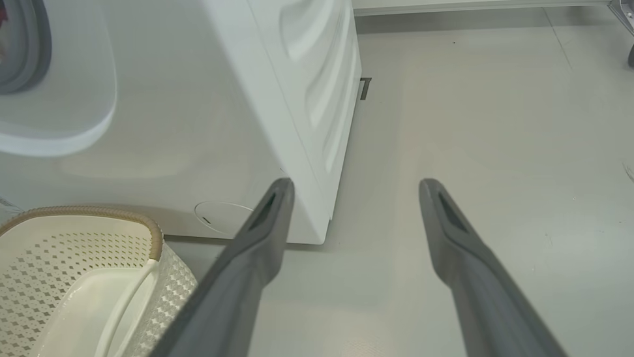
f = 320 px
From this vantage point, how far off is the washing machine at (x=239, y=87)? Answer: 25.2 cm or so.
Looking at this photo, what's the depth of the spot at (x=177, y=67)? Answer: It's 24.7 cm away.
Is the separation between the spot at (x=353, y=280) and the camera under 100 cm? Answer yes or no. Answer: yes
